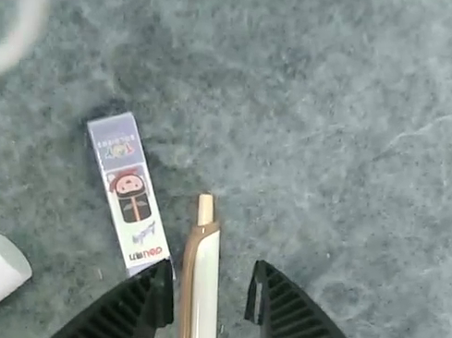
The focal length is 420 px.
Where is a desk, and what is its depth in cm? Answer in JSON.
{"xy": [362, 125], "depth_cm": 16.8}
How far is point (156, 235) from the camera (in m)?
0.14
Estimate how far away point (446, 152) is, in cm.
17.5
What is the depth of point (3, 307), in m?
0.15
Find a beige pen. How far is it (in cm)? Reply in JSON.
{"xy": [201, 253], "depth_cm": 15.3}
